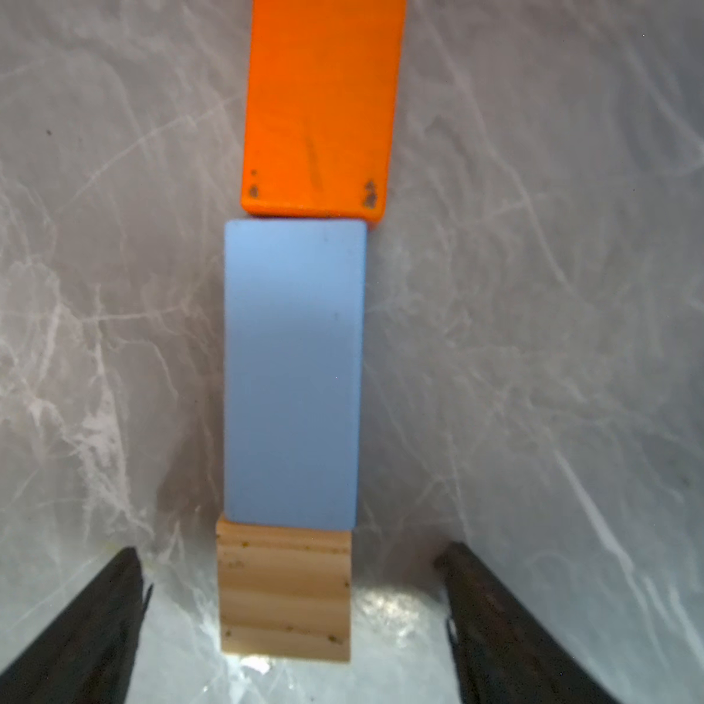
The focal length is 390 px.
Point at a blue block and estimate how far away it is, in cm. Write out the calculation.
Location: (293, 262)
Opposite edges: (291, 527), (296, 219)
Apparent size = √((296 - 291)² + (527 - 219)²) = 308 px
Actual size ≈ 6.0 cm
Distance = focal length · actual size / apparent size = 390 · 6.0 / 308 = 7.6 cm
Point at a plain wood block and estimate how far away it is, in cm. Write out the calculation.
Location: (281, 568)
Opposite edges: (218, 584), (349, 593)
Apparent size = √((349 - 218)² + (593 - 584)²) = 131 px
Actual size ≈ 2.9 cm
Distance = focal length · actual size / apparent size = 390 · 2.9 / 131 = 8.6 cm
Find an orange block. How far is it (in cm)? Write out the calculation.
Location: (325, 57)
Opposite edges: (247, 102), (393, 112)
Apparent size = √((393 - 247)² + (112 - 102)²) = 146 px
Actual size ≈ 2.8 cm
Distance = focal length · actual size / apparent size = 390 · 2.8 / 146 = 7.5 cm
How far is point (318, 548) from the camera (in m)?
0.085
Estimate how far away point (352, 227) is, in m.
0.076
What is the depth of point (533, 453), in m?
0.092
